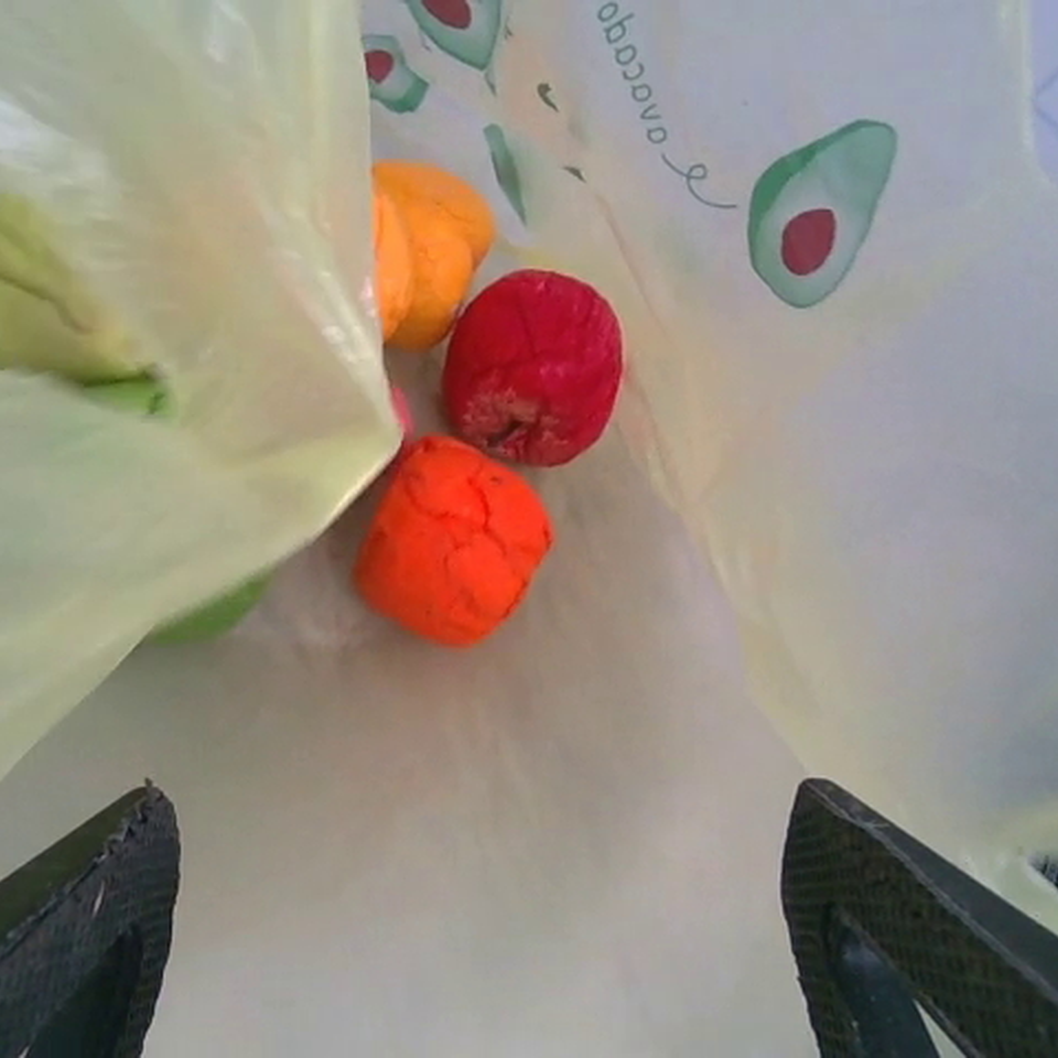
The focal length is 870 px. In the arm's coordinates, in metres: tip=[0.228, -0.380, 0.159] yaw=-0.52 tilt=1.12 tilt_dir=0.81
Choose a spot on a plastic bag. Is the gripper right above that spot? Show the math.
Plastic bag: pixel (415, 858)
Going straight down, the gripper lands at: (213, 977)
Offset right in the image ≈ 0.051 m
Offset up in the image ≈ 0.033 m
Image right, in the arm's axes = (cos(yaw), sin(yaw)) = (cos(-0.52), sin(-0.52)) = (0.868, -0.497)
Image up, in the arm's axes = (-sin(yaw), cos(yaw)) = (0.497, 0.868)
Move = offset right × image right + offset up × image up = 0.051 × (0.868, -0.497) + 0.033 × (0.497, 0.868) = (0.061, 0.003) m
Target = tip + move = (0.228, -0.380) + (0.061, 0.003) = (0.289, -0.377) m
Length of the move = √(0.061² + 0.003²) = 0.061 m
Lined up (within 0.02 m)? 0.061 ≥ 0.02, so no
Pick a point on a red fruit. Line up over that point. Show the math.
Red fruit: pixel (532, 373)
Going straight down, the gripper lands at: (213, 977)
Offset right in the image ≈ 0.064 m
Offset up in the image ≈ 0.172 m
Image right, in the arm's axes = (cos(yaw), sin(yaw)) = (cos(-0.52), sin(-0.52)) = (0.868, -0.497)
Image up, in the arm's axes = (-sin(yaw), cos(yaw)) = (0.497, 0.868)
Move = offset right × image right + offset up × image up = 0.064 × (0.868, -0.497) + 0.172 × (0.497, 0.868) = (0.141, 0.117) m
Target = tip + move = (0.228, -0.380) + (0.141, 0.117) = (0.369, -0.263) m
Length of the move = √(0.141² + 0.117²) = 0.183 m
Lined up to begin with (within 0.02 m)? 0.183 ≥ 0.02, so no
